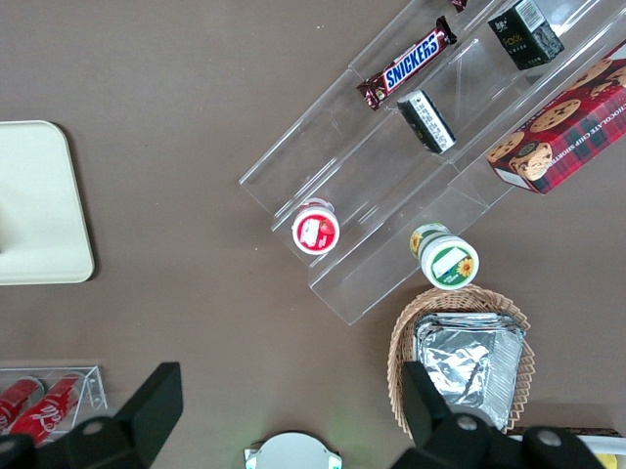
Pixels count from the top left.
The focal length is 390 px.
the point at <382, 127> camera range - 552 millimetres
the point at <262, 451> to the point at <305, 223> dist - 486 millimetres
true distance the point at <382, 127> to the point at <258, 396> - 496 millimetres
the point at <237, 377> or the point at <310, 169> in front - the point at <310, 169>
